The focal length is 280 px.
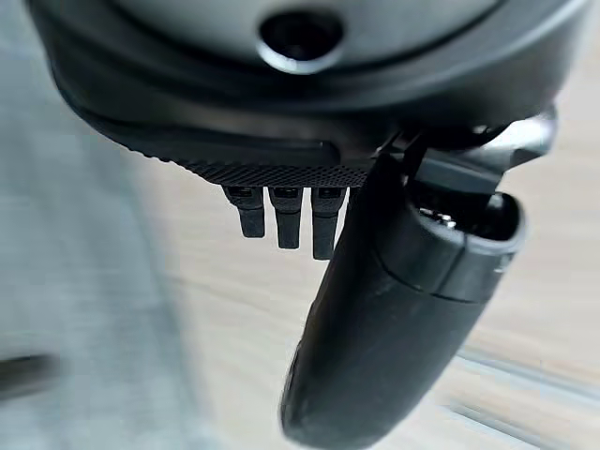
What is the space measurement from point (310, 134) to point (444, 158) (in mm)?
25

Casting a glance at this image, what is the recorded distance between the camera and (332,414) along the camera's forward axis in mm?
79

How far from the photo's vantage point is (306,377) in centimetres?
7.9

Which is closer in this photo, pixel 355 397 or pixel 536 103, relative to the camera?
pixel 536 103

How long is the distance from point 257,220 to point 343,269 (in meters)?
0.11

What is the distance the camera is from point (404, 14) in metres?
0.04

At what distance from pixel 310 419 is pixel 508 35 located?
0.314 ft

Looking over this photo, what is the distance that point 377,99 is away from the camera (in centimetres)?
4.5

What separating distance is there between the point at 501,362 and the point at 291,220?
31.4cm

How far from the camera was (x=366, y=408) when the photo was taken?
2.93 inches

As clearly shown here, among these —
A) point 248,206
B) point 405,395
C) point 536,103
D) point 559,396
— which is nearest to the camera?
point 536,103

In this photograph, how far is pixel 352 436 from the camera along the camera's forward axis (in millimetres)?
81

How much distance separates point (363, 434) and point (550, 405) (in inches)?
13.97

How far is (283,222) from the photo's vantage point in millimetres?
165

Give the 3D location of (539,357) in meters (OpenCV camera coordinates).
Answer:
(0.241, 0.130, 0.301)

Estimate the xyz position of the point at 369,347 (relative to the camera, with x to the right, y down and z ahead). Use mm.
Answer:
(13, 26, 65)

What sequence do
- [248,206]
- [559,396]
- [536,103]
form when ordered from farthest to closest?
[559,396] → [248,206] → [536,103]

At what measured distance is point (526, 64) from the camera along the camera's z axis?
1.57 inches

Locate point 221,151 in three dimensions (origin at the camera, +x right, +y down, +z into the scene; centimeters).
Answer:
(-1.9, -1.7, 5.9)

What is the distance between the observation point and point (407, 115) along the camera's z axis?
4.8 centimetres

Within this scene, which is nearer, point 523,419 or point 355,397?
point 355,397

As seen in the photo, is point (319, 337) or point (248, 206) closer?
point (319, 337)
